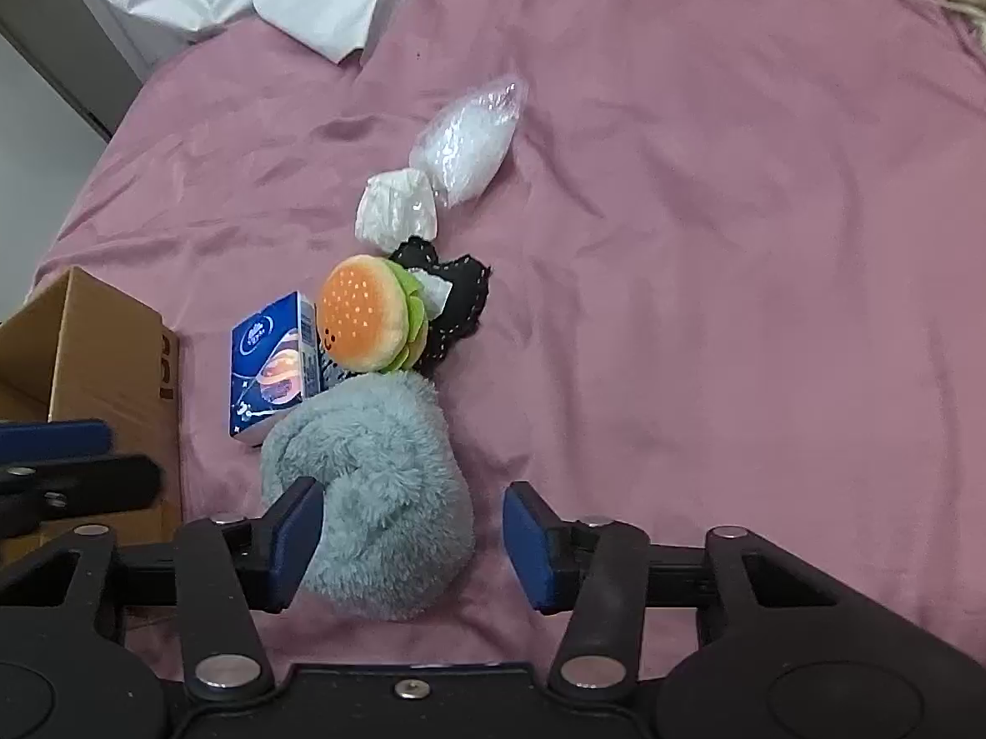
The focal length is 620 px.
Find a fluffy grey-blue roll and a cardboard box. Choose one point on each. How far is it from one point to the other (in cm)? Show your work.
Fluffy grey-blue roll: at (397, 531), depth ≈ 20.7 cm
Cardboard box: at (82, 352), depth ≈ 32.3 cm
Difference across the image ≈ 19.4 cm
Depth difference = 32.3 - 20.7 = 11.6 cm
Total distance = √(difference across the image² + depth difference²) = √(19.4² + 11.6²) = 22.6 cm
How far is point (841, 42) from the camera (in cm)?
29.8
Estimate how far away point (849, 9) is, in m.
0.307
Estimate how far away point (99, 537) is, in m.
0.084
